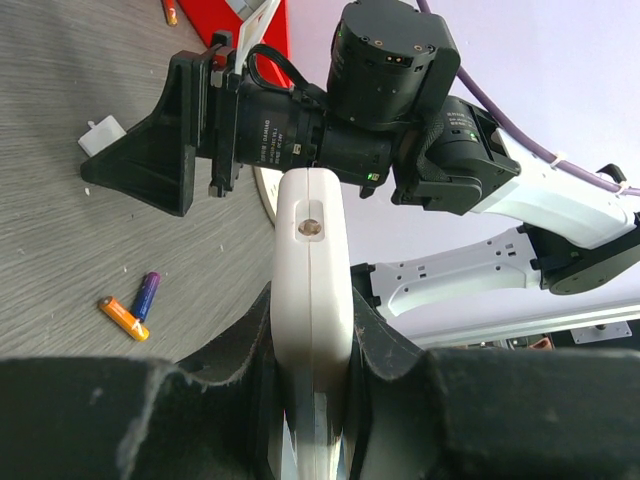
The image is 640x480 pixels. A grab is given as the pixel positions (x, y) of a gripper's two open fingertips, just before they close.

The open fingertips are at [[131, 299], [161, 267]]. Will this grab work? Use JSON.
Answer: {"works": false, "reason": "slips"}

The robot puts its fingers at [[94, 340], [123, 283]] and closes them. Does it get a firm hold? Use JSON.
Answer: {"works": true}

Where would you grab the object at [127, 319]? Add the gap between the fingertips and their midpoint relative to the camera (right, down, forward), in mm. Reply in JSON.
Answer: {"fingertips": [[116, 355], [155, 258]], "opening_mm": 89, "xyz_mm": [-138, 45, 296]}

